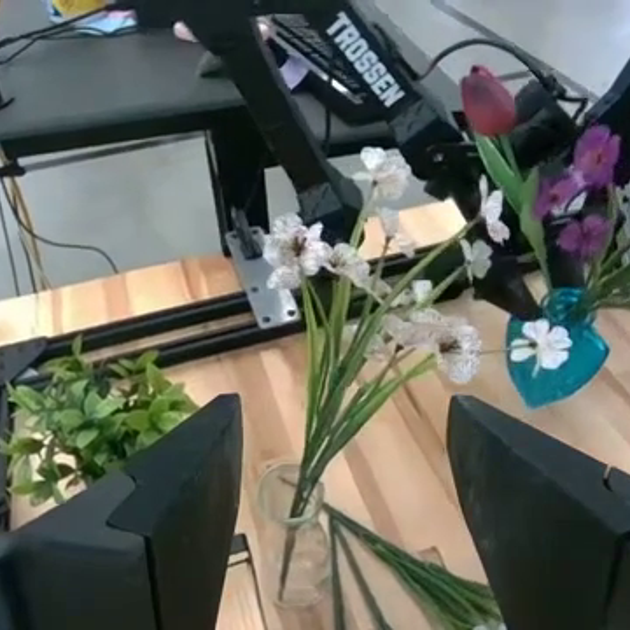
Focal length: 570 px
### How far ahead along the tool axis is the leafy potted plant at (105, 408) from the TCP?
10.9 inches

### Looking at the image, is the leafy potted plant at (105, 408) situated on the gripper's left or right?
Left

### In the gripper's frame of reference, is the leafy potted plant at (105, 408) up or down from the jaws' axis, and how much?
Down by 5.9 inches

